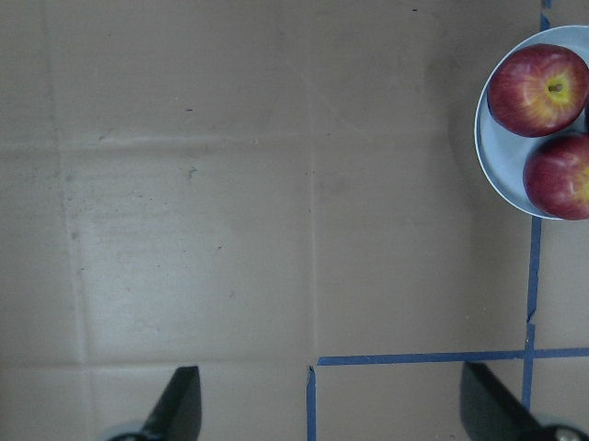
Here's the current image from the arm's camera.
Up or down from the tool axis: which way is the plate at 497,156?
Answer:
It's up in the gripper's frame.
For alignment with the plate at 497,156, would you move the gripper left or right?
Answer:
Confirmed: right.
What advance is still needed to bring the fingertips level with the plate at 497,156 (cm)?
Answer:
That'd be 27.2 centimetres.
